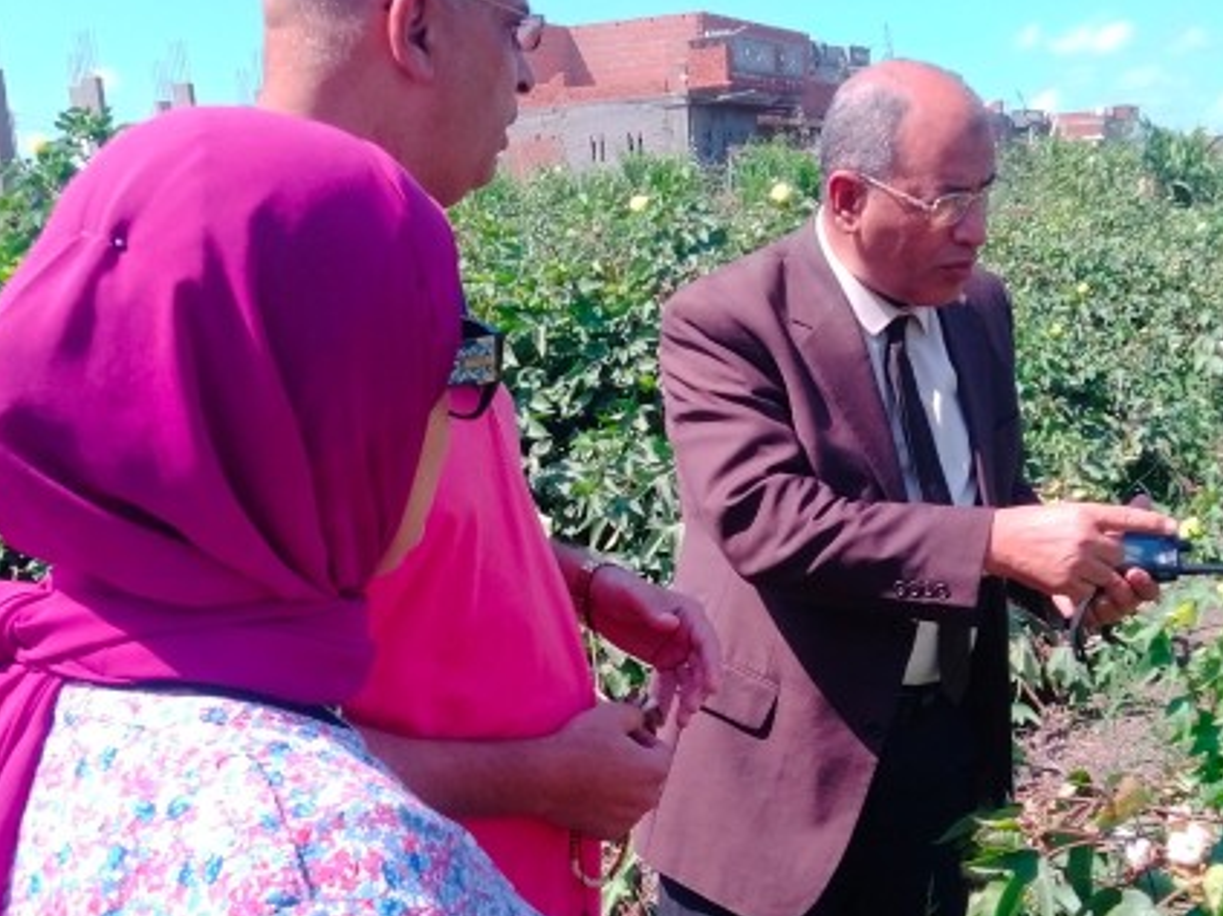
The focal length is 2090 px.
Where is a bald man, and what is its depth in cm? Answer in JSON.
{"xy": [848, 663], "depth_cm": 253.3}
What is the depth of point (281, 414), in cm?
136.1
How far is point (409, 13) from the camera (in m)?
1.800
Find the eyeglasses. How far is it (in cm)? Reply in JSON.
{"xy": [941, 203], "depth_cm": 246.4}
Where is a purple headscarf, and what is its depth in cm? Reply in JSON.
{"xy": [160, 553], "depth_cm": 138.8}
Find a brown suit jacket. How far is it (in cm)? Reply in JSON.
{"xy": [813, 567], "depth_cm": 241.8}
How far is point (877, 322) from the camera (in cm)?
255.9
